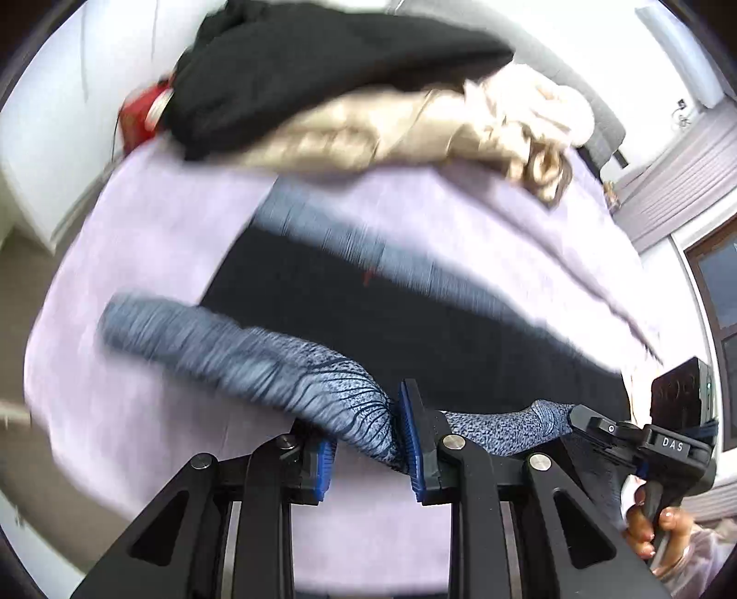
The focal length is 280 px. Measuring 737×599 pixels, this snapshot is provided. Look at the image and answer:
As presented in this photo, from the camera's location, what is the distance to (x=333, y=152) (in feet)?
0.888

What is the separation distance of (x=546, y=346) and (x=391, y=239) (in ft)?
0.849

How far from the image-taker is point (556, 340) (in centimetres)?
36.8

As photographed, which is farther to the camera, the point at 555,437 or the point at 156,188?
the point at 156,188

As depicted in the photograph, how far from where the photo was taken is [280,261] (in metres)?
0.250

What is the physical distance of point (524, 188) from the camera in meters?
0.446

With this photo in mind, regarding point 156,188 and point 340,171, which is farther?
point 340,171

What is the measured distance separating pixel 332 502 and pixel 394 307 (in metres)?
0.182

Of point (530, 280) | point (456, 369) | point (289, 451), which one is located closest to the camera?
point (289, 451)

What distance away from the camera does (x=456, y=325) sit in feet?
0.958

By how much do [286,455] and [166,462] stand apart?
0.167 meters

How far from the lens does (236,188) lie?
26.7cm

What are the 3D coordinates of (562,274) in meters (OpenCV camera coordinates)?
(0.368, -0.074, 0.450)

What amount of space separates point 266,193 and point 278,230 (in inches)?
2.32

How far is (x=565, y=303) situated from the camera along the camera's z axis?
1.411ft

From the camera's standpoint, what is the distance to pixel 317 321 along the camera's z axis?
0.238m

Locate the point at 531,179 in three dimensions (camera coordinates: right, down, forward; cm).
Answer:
(31.3, -26.0, 44.1)

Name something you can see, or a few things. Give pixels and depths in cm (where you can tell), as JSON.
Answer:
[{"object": "beige garment", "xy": [368, 133], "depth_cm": 27.7}, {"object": "black garment", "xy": [299, 69]}, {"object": "lilac blanket", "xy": [152, 221], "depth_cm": 21.5}]
